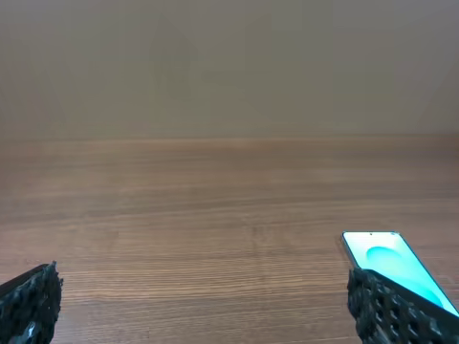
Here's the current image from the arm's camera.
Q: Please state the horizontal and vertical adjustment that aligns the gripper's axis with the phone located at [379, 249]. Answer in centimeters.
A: Right: 18.6cm; down: 15.4cm.
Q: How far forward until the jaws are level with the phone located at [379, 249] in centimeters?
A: About 19.8cm.
